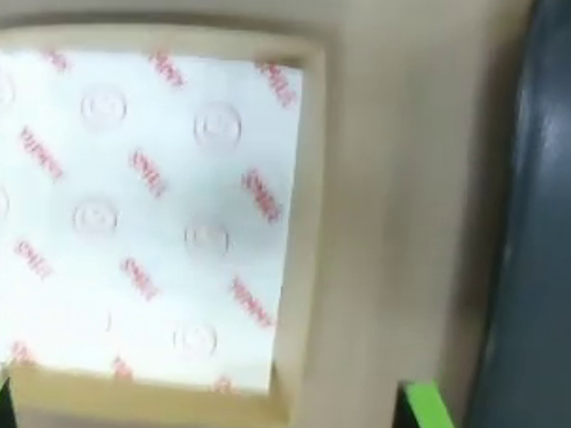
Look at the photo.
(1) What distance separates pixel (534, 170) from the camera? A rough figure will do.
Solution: The distance between the lens and pixel (534, 170) is 26 centimetres.
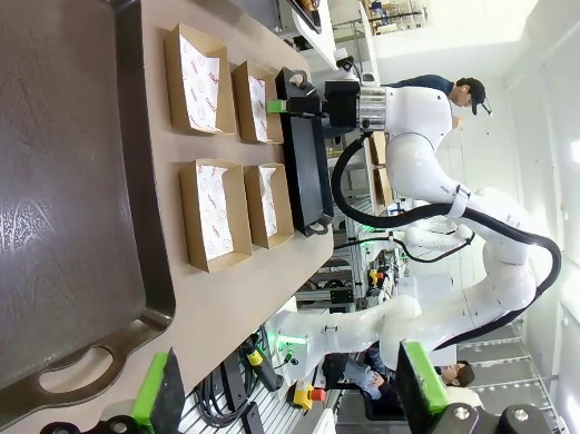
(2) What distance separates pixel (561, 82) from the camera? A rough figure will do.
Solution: The distance between the lens and pixel (561, 82) is 282 centimetres.
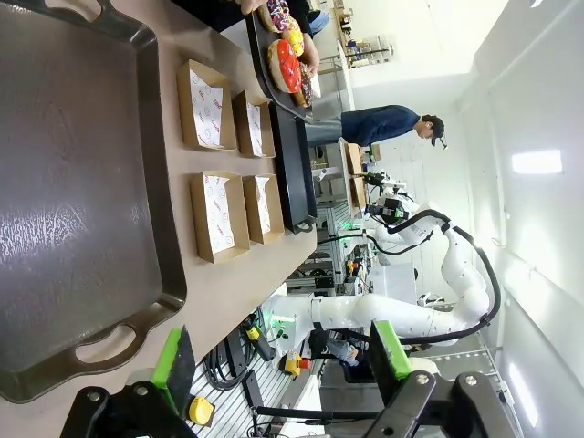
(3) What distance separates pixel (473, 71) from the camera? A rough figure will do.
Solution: The distance between the lens and pixel (473, 71) is 357 centimetres.
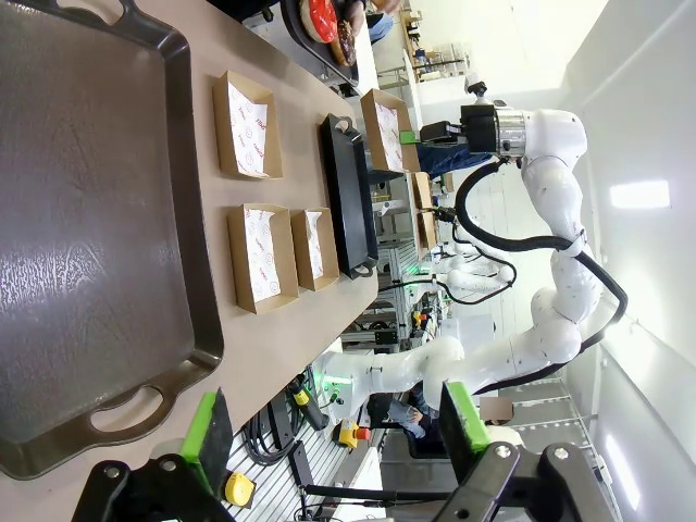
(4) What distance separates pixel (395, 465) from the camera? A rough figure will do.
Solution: The distance between the lens and pixel (395, 465) is 391 centimetres.
